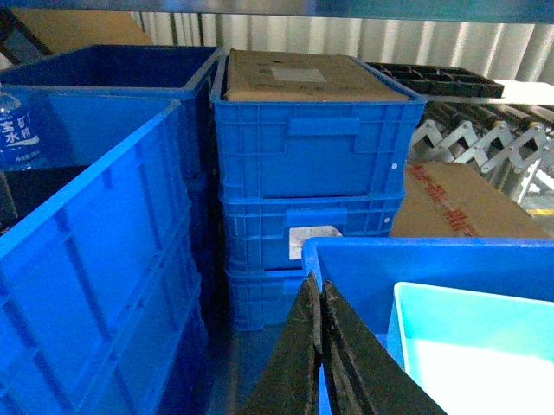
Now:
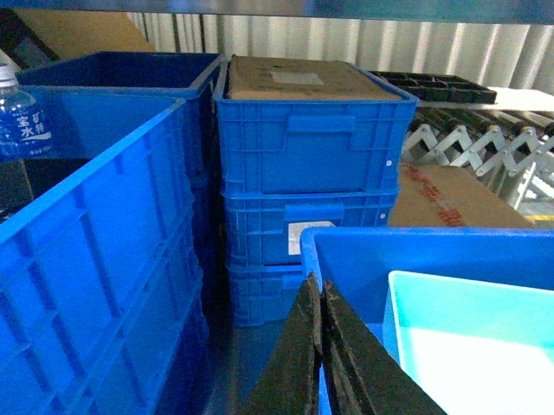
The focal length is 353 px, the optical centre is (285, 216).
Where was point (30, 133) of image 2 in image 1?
[16, 139]
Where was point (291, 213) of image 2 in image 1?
[292, 218]
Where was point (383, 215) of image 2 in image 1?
[387, 219]
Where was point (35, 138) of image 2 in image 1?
[21, 144]
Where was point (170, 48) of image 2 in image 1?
[168, 39]
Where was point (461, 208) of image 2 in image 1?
[466, 208]
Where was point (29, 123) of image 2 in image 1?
[14, 128]
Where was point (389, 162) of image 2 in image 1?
[394, 165]
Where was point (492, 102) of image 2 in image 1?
[499, 96]
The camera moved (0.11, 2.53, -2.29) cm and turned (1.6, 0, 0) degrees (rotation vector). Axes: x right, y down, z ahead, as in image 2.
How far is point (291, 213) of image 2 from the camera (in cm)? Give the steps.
Same point in image 1: (292, 218)
Lens distortion: small
Without the rotation = (292, 218) rotated by (-1.6, 0, 0) degrees = (292, 228)
Parallax in y = 228 - 213 = 15 px
Pixels from centre = 228 - 216 = 12 px
Depth = (focal length × move down - pixels from centre × move ahead) / parallax = (353 × 2.53 - 12 × (-2.29)) / 15 = (893.09 - (-27.48)) / 15 = 920.57 / 15 = 61.4 cm
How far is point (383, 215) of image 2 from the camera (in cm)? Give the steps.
Same point in image 1: (387, 219)
Lens distortion: small
Without the rotation = (387, 219) rotated by (-1.6, 0, 0) degrees = (387, 229)
Parallax in y = 229 - 215 = 14 px
Pixels from centre = 229 - 216 = 13 px
Depth = (focal length × move down - pixels from centre × move ahead) / parallax = (353 × 2.53 - 13 × (-2.29)) / 14 = (893.09 - (-29.77)) / 14 = 922.86 / 14 = 65.9 cm
